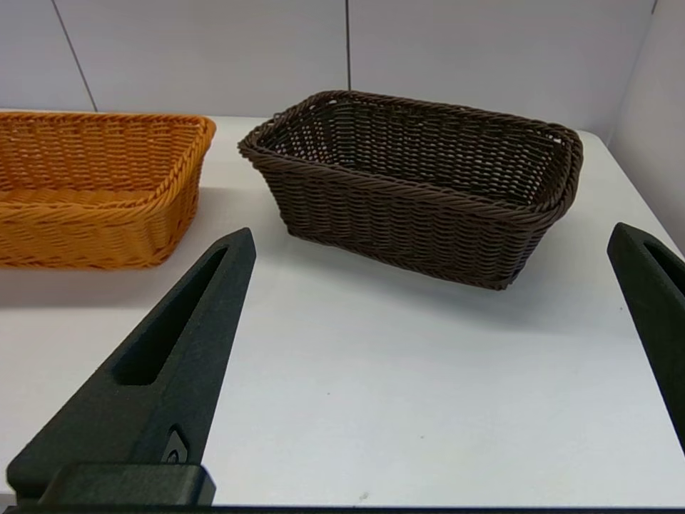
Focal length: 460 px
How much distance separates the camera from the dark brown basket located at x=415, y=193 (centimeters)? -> Estimated at 33 centimeters.
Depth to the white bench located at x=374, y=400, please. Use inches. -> Looks like 12 inches.
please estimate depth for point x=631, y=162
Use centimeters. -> The camera is 59 centimeters from point x=631, y=162.
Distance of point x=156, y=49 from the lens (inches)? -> 27 inches.
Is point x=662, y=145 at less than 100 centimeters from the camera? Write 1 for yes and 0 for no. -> 1
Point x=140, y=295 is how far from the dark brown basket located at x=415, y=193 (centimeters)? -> 24 centimeters or so.
